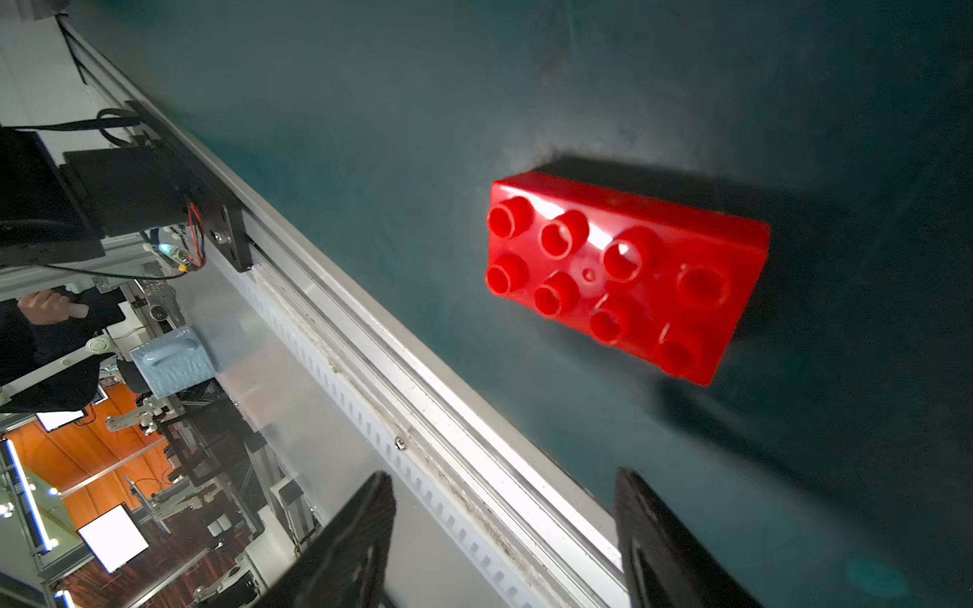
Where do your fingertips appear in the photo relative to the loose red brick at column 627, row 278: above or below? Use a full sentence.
In the photo, the fingertips are below the loose red brick at column 627, row 278.
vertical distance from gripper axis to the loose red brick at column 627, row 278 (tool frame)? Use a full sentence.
The up/down move of the end effector in its own frame that lines it up with the loose red brick at column 627, row 278 is 5.9 cm up.
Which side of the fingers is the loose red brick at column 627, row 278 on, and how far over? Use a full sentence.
Laterally, the loose red brick at column 627, row 278 lies away from the gripper tips by 2.5 cm right.
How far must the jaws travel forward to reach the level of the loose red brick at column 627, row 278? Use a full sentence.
Along the tool axis, the loose red brick at column 627, row 278 sits beyond the tool tip by 0.7 cm.
